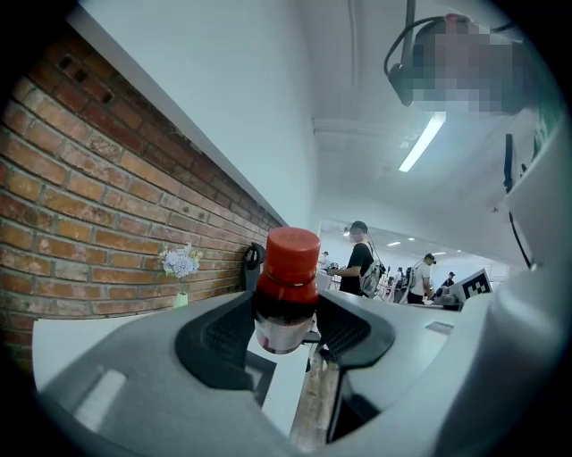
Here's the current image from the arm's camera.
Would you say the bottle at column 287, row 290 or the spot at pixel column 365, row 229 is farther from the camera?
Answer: The farther one is the spot at pixel column 365, row 229.
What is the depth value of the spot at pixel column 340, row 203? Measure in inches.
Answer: I'd estimate 115.9 in.
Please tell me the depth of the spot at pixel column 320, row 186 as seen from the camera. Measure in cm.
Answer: The camera is 313.3 cm from the spot at pixel column 320, row 186.
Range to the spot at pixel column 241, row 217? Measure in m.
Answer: Somewhere near 0.865 m.
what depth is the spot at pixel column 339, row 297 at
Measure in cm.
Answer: Roughly 7.5 cm from the viewpoint.
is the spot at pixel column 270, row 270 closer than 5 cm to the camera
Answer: No.
